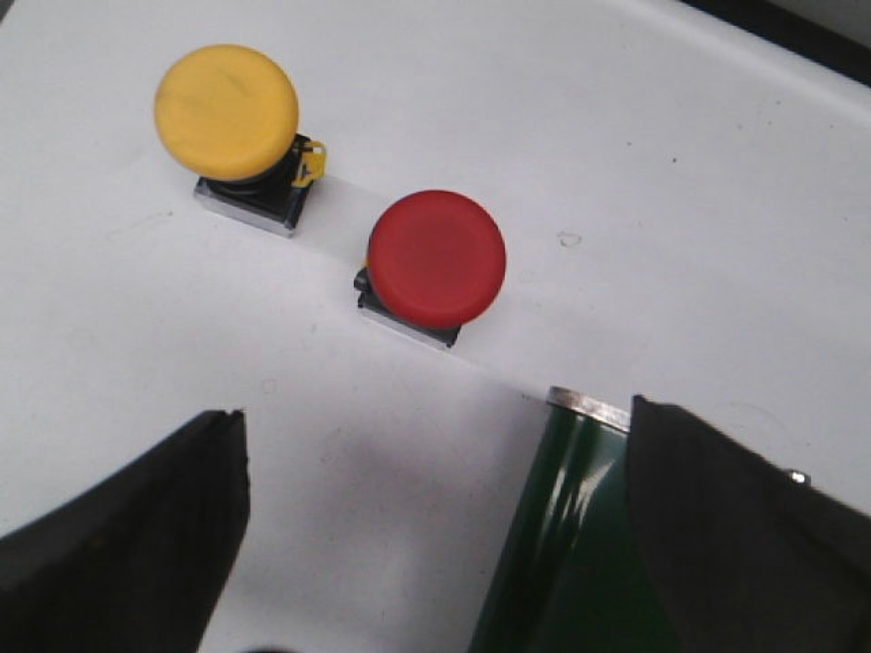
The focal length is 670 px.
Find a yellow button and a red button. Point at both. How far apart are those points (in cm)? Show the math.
Yellow button: at (225, 102), depth: about 18.2 cm
Red button: at (437, 248), depth: about 18.1 cm
Gap in the image plane: about 7.0 cm
Depth gap = 18.2 - 18.1 = 0.1 cm
Distance = sqrt(gap in the image plane^2 + depth gap^2) = sqrt(7.0^2 + 0.1^2) = 7.0 cm
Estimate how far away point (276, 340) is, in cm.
24.5
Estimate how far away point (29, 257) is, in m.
0.240
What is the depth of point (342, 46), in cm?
26.8
